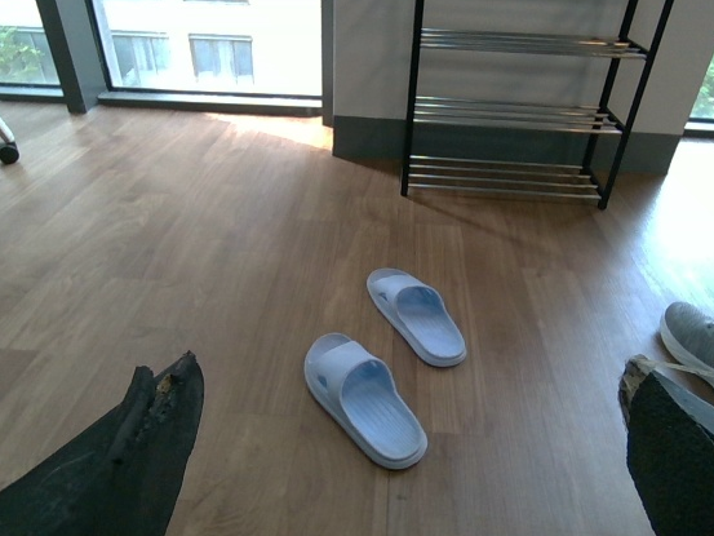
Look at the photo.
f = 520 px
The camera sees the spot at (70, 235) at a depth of 1112mm.
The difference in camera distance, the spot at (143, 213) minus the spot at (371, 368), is 477mm.
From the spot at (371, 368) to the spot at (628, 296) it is 544mm.
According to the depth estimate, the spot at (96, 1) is 1697mm from the camera.
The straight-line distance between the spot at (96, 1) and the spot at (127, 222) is 1016mm.
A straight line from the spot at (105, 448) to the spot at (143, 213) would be 1222mm long.
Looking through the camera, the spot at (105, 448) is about 72mm away.
